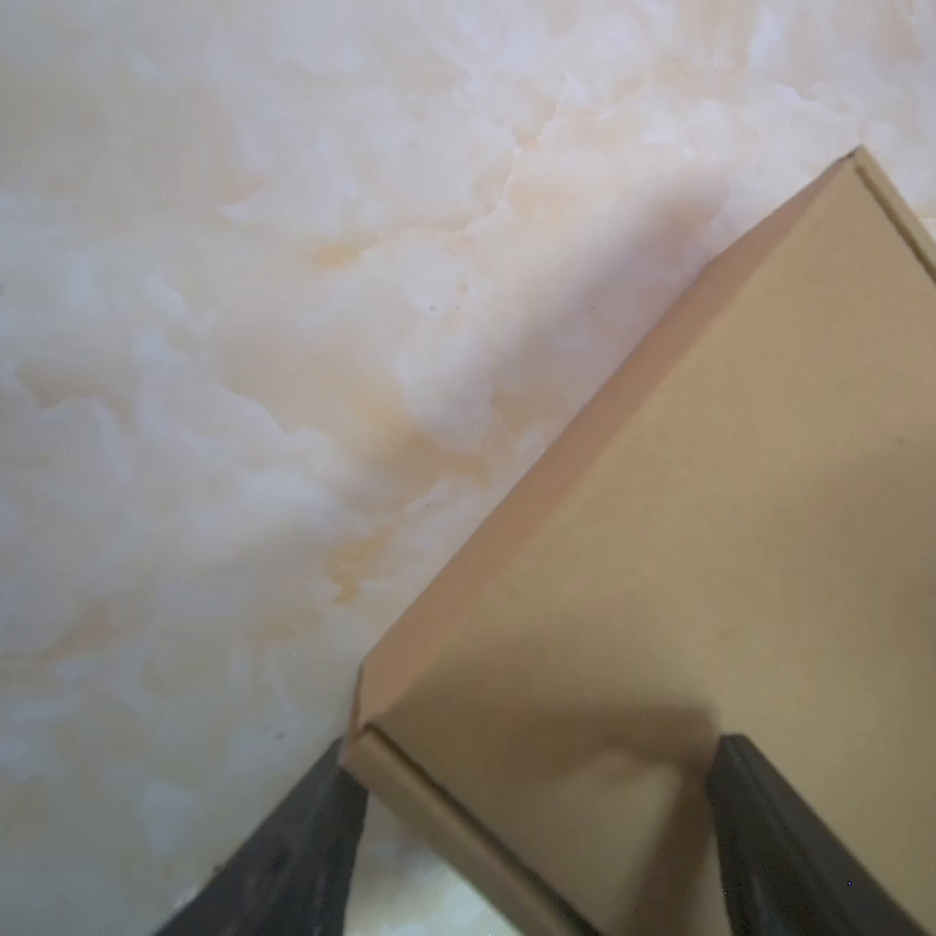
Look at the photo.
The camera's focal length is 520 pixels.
Please tell me the depth of the cardboard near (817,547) as seen from the camera. -> That's 10.2 centimetres.
Is the gripper pointing at the cardboard tightly enough, meaning within 3 centimetres? Return a boolean. -> False
